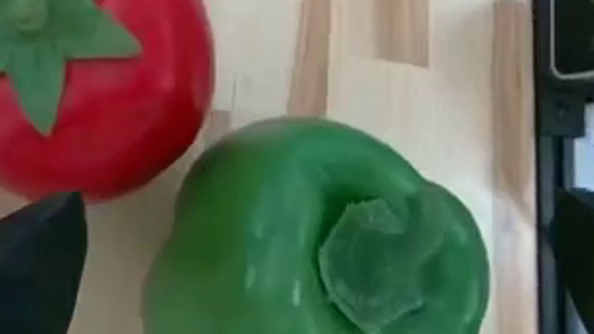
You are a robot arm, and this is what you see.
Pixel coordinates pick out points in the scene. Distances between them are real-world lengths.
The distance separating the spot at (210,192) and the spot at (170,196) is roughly 5.4 centimetres.
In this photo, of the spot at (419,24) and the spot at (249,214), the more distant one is the spot at (419,24).
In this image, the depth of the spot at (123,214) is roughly 18.8 centimetres.
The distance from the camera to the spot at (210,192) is 14.4 centimetres.
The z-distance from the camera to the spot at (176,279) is 14.4 centimetres.
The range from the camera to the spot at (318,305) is 12.9 centimetres.
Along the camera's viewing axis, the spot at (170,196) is 19.5 centimetres out.
